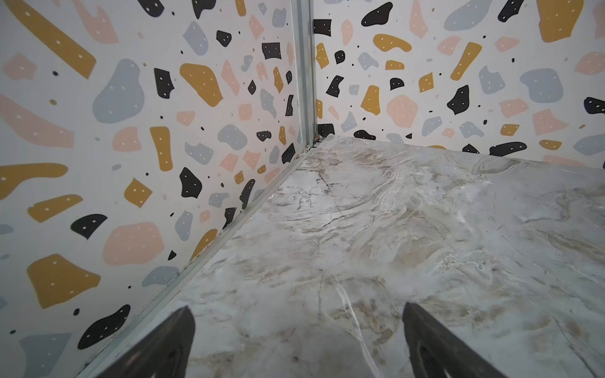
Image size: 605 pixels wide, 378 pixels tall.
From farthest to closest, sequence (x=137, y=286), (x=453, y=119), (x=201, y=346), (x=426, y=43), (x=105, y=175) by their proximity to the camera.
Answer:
(x=453, y=119), (x=426, y=43), (x=137, y=286), (x=105, y=175), (x=201, y=346)

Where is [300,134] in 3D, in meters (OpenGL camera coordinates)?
(0.004, 0.144, -0.519)

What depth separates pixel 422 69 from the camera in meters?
0.374

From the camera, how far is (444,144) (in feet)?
1.369

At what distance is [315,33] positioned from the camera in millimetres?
422

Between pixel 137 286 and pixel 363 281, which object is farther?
pixel 137 286

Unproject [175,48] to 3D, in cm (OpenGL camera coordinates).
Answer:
(-14.2, 16.3, -24.6)

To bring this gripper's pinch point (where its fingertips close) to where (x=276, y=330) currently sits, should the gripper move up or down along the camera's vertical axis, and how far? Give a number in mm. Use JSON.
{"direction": "down", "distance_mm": 61}

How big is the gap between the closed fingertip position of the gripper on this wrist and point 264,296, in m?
0.134

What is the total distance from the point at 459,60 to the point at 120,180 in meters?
0.506

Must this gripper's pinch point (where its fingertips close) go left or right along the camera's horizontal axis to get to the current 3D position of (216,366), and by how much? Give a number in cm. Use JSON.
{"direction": "left", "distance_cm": 6.8}

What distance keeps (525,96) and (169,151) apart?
53.0cm

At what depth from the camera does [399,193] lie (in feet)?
1.042

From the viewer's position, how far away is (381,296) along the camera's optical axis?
0.205 metres

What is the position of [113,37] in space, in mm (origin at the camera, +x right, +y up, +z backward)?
(-174, 141, -199)

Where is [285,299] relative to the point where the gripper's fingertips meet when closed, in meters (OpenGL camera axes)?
(-0.012, -0.044, -0.118)

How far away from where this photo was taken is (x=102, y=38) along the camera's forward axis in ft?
0.633

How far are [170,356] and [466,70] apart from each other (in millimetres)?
491

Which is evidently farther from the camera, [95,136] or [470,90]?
[470,90]

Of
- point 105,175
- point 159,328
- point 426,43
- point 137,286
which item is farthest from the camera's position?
point 426,43

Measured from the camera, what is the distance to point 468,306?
0.191 metres

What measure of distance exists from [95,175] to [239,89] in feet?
0.713

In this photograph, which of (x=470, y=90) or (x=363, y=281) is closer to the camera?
(x=363, y=281)

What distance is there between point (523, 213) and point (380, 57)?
32.0 centimetres

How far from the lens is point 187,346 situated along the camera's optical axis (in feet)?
0.294

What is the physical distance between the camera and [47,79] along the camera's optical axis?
6.72 inches

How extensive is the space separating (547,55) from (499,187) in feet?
0.606
